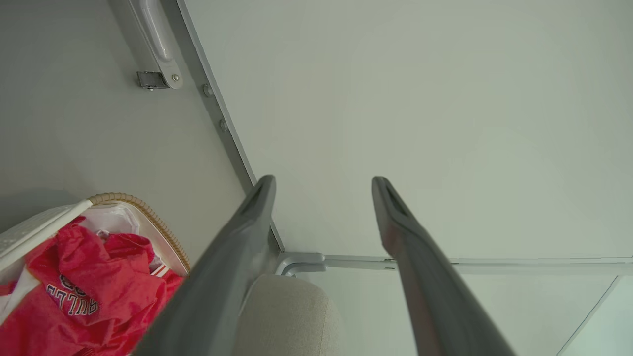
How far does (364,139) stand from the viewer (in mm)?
623

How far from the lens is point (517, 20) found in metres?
0.41

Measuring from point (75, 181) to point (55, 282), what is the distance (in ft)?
0.64

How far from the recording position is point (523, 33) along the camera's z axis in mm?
423

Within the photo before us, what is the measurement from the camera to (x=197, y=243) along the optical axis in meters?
0.62

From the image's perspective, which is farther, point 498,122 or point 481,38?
point 498,122

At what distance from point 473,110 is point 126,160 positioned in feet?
2.40

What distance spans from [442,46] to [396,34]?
93 millimetres

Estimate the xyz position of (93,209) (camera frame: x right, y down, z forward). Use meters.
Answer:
(-0.301, 0.053, 0.310)

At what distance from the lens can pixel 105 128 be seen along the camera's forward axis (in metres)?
0.43

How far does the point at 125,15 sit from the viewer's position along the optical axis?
466mm

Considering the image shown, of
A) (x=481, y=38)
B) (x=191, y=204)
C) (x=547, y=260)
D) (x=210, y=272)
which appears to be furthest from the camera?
(x=547, y=260)

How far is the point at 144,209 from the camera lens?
1.131 ft

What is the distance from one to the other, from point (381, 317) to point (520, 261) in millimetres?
636

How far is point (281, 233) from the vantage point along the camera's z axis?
0.91 m

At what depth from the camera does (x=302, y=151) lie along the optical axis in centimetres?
68.1

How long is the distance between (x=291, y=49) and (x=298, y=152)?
26.6 centimetres

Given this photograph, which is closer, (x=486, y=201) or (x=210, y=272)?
(x=210, y=272)

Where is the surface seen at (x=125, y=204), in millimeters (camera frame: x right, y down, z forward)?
(-269, 49, 329)

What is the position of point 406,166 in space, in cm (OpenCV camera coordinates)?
(23.9, -0.9, 64.4)

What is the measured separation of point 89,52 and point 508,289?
1.34m

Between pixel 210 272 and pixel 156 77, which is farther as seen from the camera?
pixel 156 77

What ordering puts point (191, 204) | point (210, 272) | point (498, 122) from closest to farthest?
point (210, 272), point (498, 122), point (191, 204)
